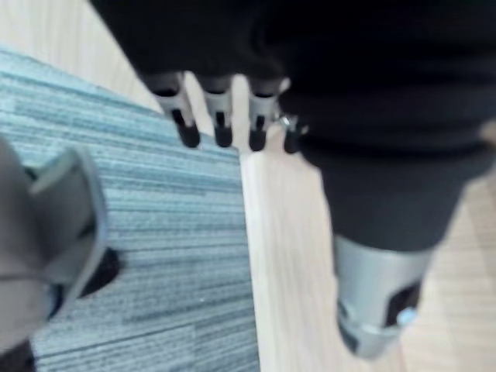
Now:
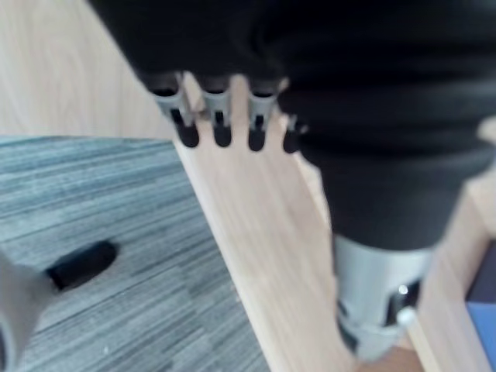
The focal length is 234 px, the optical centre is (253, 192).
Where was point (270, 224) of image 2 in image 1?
[333, 303]
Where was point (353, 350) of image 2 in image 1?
on the gripper
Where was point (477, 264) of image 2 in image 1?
out of view
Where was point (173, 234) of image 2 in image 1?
[202, 274]
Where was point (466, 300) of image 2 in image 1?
out of view
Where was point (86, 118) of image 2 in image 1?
hidden
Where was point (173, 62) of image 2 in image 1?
on the gripper
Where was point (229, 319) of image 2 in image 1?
out of view
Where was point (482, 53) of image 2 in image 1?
on the gripper
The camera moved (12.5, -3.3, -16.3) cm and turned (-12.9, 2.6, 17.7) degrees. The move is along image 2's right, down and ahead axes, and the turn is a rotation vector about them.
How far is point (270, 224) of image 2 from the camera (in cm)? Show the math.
Same point in image 1: (333, 303)
Lens distortion: small
Corrected for the turn = (333, 303) rotated by (12.9, -2.6, -17.7) degrees = (337, 218)
Disparity in x = 337 - 270 = 67 px
Pixels from centre = 337 - 253 = 84 px
Depth = (focal length * move right - pixels from centre * move ahead) / disparity = (234 * 12.5 - 84 * (-16.3)) / 67 = (2925 - (-1369.2)) / 67 = 4294.2 / 67 = 64.1 cm
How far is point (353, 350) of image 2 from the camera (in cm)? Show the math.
Same point in image 1: it moves with the camera, so can't triangulate
Depth: about 6.8 cm
